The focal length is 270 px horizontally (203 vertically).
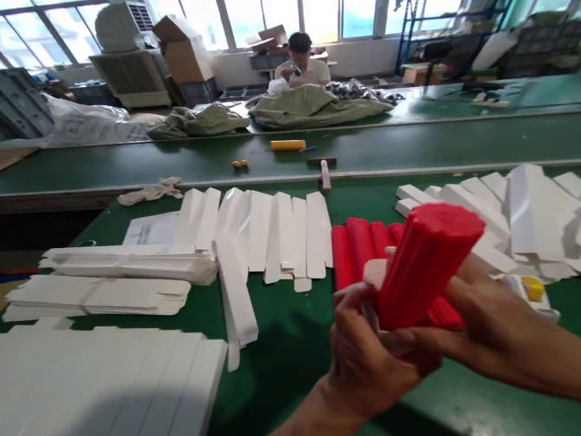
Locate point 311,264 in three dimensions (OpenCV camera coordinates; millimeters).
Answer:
(50, 149, 658)

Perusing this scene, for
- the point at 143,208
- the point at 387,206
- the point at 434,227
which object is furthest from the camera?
the point at 143,208

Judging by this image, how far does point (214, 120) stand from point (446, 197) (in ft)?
4.153

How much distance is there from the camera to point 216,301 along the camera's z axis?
622mm

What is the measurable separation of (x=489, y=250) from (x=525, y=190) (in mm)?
226

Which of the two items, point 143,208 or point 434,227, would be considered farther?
point 143,208

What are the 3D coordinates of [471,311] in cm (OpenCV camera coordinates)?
(12.5, 8.5, 18.8)

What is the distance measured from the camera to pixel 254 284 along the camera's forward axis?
0.644 metres

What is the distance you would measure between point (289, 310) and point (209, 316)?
171 millimetres

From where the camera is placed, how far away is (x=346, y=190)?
91.6 cm

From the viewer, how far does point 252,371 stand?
1.616 ft

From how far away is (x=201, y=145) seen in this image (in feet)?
5.179

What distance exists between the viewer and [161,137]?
5.195 feet

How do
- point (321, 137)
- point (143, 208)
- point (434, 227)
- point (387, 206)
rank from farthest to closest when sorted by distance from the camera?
point (321, 137) > point (143, 208) > point (387, 206) > point (434, 227)

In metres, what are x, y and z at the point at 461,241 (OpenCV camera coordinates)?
(0.087, 0.016, 0.136)

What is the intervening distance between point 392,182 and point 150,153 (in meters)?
1.335

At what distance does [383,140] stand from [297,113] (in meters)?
0.537

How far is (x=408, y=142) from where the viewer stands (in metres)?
1.509

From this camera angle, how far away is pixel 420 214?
5.78 inches

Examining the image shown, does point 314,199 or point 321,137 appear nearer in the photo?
point 314,199

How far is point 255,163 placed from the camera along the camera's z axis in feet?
4.084

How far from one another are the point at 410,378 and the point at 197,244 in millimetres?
631
